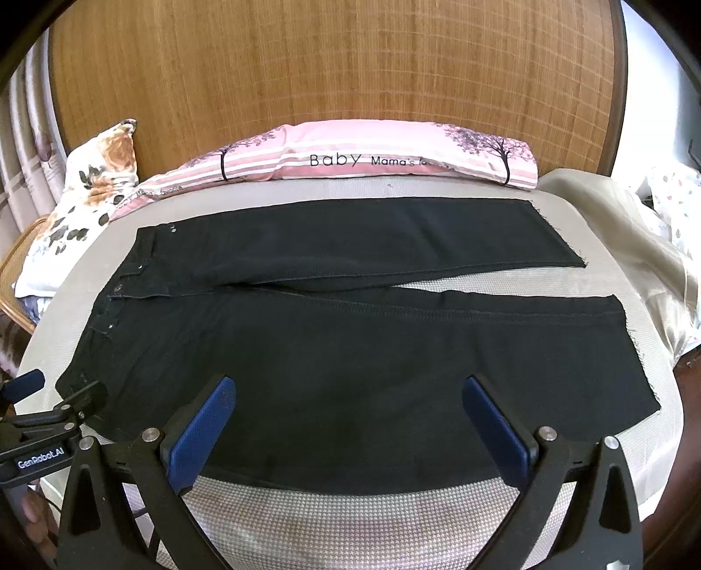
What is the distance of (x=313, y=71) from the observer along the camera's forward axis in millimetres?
459

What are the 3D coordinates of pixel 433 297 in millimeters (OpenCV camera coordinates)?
(91, 0, 280)

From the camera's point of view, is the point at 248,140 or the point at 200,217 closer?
the point at 200,217

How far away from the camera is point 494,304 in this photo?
0.886ft

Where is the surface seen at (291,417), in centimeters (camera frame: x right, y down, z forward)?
(-4.6, 9.6, 20.1)

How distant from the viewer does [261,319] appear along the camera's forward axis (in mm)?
266

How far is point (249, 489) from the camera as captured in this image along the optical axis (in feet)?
0.520

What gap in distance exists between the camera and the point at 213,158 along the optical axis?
1.549ft

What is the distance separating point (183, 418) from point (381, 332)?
201mm

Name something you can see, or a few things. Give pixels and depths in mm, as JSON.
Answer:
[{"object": "pink striped pillow", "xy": [373, 154], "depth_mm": 444}]

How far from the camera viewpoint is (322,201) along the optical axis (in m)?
0.425

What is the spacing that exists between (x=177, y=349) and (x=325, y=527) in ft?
0.726

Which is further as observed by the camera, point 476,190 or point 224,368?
point 476,190

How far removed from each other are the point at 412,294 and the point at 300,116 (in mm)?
547

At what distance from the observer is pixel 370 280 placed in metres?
0.298

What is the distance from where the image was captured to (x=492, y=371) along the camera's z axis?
219 mm

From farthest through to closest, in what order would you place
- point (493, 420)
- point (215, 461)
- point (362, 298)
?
point (362, 298)
point (215, 461)
point (493, 420)

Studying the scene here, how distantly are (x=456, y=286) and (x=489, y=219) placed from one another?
179 millimetres
